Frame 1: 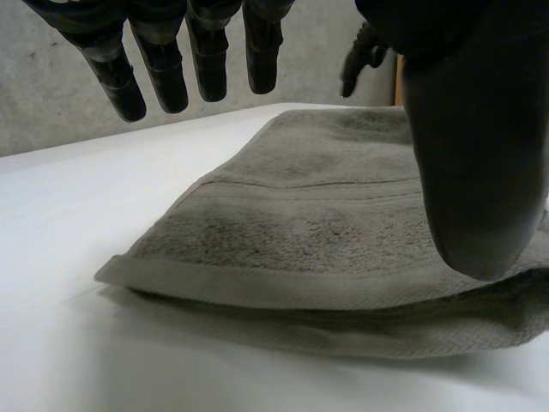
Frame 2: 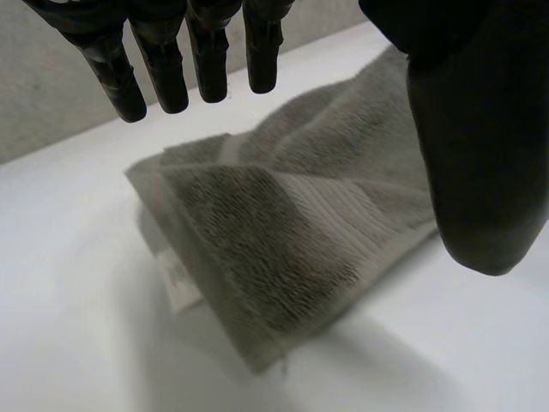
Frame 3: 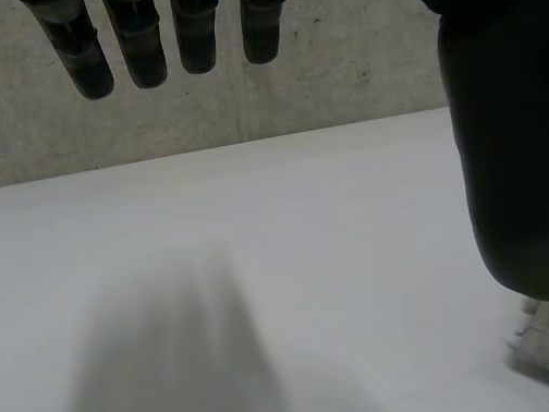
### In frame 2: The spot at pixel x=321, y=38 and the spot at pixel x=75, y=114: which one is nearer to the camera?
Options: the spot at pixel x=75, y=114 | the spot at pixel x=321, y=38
the spot at pixel x=75, y=114

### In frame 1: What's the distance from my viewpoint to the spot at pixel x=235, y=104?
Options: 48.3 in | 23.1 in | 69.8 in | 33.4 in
33.4 in

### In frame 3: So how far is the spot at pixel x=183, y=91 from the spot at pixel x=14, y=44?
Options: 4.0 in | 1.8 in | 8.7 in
8.7 in

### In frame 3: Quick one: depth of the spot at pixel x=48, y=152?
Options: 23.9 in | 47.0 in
23.9 in

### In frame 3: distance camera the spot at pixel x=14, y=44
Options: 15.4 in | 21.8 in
21.8 in

